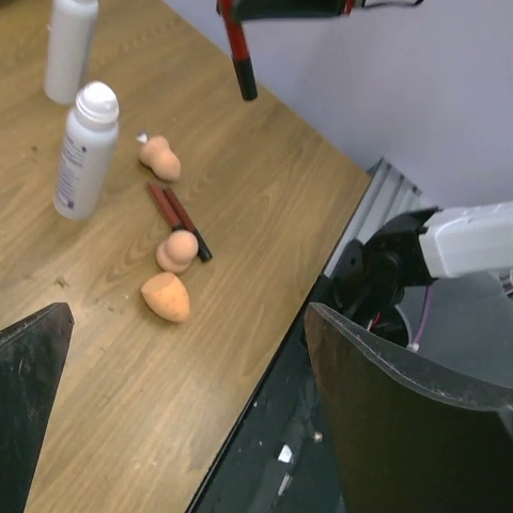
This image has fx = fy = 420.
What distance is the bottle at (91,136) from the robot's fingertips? 24.1 cm
